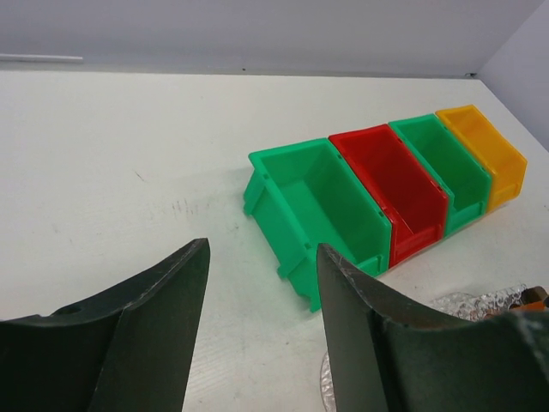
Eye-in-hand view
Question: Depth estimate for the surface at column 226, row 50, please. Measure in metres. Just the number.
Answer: 0.573

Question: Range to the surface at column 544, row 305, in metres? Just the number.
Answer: 0.374

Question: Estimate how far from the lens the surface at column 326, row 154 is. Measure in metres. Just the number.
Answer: 0.435

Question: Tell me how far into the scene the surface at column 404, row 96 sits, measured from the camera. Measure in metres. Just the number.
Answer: 0.716

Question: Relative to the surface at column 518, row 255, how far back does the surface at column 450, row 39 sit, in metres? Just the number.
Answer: 0.214

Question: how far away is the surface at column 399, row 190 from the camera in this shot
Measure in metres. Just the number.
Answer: 0.502

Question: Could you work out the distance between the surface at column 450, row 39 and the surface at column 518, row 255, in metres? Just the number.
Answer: 0.516

